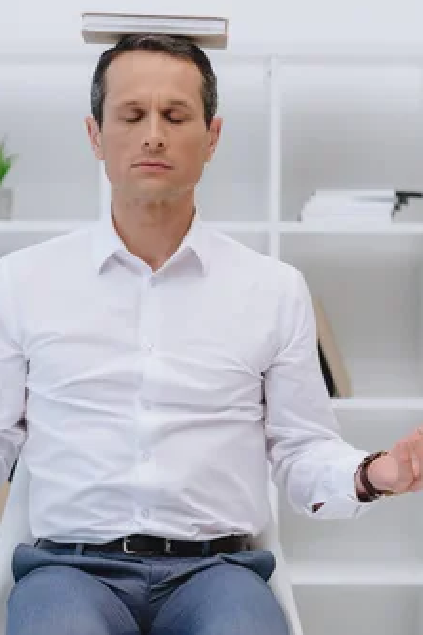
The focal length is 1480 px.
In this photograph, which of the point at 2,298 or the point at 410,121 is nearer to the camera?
the point at 2,298

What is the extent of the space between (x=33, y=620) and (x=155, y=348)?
1.57 ft

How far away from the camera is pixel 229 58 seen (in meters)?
3.37

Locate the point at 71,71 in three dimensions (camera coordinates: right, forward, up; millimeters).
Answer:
(-346, 3621, 608)

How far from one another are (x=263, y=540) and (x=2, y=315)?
0.54 meters

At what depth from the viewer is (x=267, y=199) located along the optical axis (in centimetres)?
351

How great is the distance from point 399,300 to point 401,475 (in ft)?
5.68

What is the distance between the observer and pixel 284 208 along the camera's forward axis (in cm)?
366

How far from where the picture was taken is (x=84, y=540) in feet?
7.20

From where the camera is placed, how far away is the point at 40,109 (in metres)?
3.62

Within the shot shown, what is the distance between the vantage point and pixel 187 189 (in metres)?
2.27

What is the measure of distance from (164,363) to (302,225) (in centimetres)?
120

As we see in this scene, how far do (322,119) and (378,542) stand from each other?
3.46 ft

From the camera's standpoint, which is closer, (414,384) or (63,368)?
(63,368)

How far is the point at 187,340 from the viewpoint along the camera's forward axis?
226 centimetres

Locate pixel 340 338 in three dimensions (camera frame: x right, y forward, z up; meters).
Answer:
(0.32, 3.67, -0.05)

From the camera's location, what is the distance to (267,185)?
3.51m

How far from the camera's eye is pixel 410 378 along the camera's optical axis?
144 inches

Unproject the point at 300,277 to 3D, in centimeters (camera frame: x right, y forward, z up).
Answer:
(14, 236, 6)

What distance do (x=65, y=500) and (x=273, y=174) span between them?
4.53ft

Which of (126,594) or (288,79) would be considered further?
(288,79)
